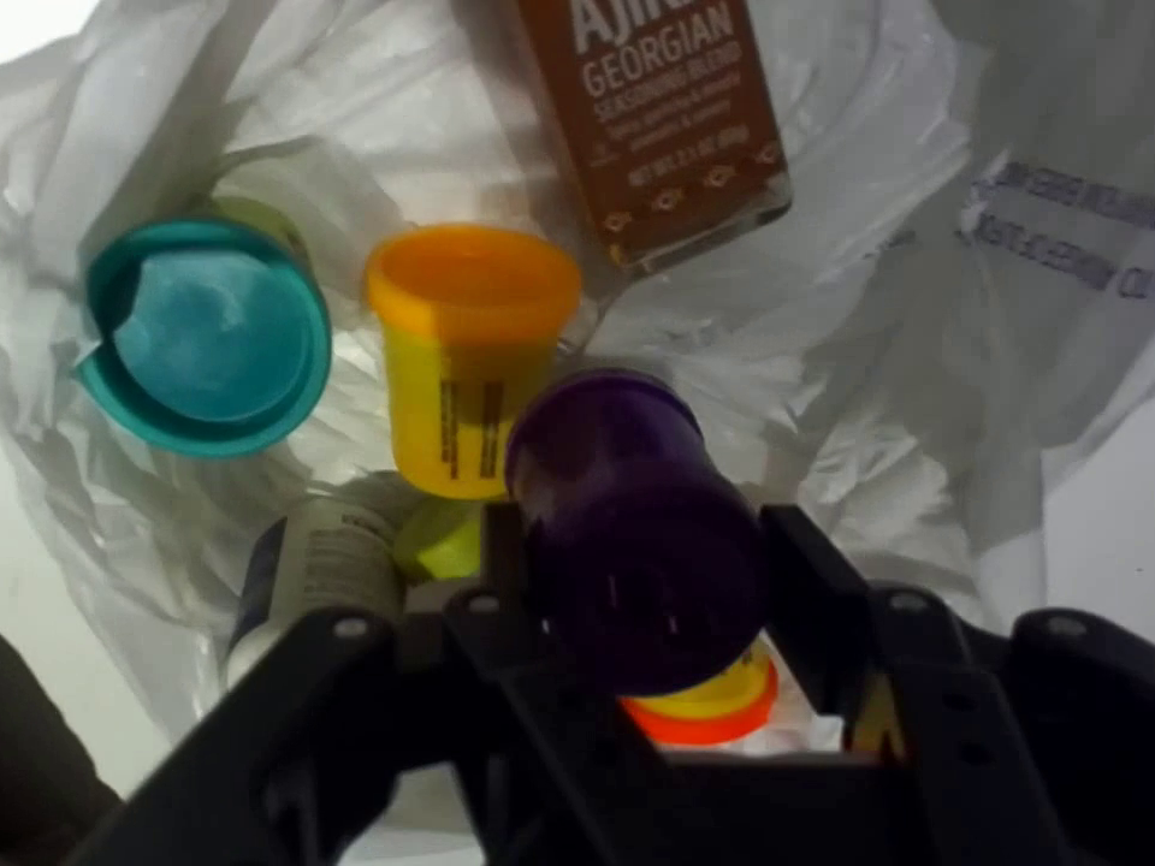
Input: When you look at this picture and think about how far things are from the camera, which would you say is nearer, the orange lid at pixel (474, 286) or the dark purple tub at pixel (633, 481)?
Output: The dark purple tub
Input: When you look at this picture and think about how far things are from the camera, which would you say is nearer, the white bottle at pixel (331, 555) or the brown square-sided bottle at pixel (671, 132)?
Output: The brown square-sided bottle
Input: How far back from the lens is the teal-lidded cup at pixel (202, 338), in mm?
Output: 180 millimetres
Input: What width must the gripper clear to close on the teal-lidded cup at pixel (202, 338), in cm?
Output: 4.6 centimetres
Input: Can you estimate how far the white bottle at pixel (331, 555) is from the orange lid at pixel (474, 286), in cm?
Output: 7.8 centimetres
